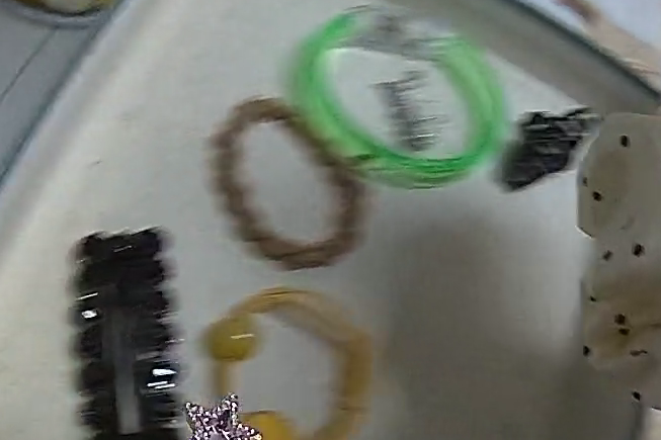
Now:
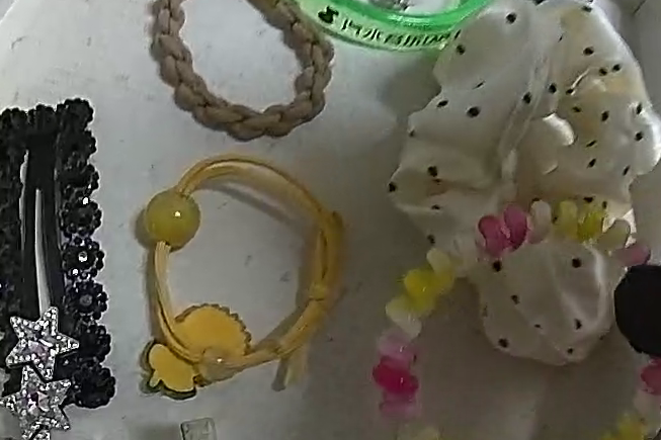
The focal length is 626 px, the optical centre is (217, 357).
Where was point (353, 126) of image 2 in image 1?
[381, 259]
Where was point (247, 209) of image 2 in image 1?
[294, 333]
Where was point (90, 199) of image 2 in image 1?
[165, 321]
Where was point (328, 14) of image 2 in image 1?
[363, 155]
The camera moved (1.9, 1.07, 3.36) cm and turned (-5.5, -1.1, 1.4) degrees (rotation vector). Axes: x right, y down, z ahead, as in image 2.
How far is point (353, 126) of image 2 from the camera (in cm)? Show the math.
Match in image 1: (381, 259)
Lens distortion: too large to triangulate
Depth ≈ 16.0 cm
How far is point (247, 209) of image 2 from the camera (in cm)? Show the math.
Match in image 1: (294, 333)
Lens distortion: small
Without the rotation = (294, 333) rotated by (5.5, 1.1, -1.4) degrees = (306, 270)
Shift in y = 270 − 209 = 61 px
Pixels from centre = 270 − 357 = -87 px
Depth = (focal length × move down − pixels from centre × move ahead) / shift = (626 × 1.07 − (-87) × 3.36) / 61 = (669.82 − (-292.32)) / 61 = 962.14 / 61 = 15.8 cm
